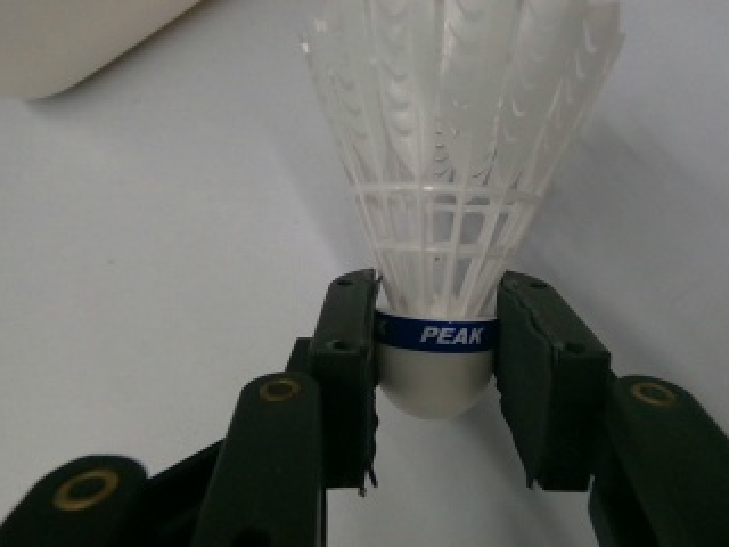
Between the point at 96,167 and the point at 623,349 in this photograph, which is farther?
the point at 96,167

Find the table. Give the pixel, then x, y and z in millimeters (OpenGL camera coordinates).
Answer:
[112, 260], at (-81, 4, -162)

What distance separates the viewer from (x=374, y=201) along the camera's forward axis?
0.270 ft

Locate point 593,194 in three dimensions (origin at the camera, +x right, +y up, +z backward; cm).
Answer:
(6.1, 2.1, -12.9)

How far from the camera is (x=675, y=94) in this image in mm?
130

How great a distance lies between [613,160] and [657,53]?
0.035 meters

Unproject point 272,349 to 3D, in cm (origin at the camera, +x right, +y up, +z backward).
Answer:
(-2.6, -2.1, -14.0)

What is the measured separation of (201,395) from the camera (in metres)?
0.142

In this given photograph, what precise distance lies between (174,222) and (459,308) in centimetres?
11.0

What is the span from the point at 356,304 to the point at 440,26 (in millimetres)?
47

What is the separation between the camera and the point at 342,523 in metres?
0.123

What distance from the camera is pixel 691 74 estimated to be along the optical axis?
13.0 cm

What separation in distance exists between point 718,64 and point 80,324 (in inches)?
7.91

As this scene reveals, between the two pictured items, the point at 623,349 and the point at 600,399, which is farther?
the point at 623,349

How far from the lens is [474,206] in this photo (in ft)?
0.250

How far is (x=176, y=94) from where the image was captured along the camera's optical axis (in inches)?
6.84

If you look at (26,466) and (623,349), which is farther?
(26,466)

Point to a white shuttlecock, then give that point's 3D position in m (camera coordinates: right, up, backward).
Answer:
(447, 206), at (0.013, 0.010, -0.076)

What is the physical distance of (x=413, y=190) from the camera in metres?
0.078
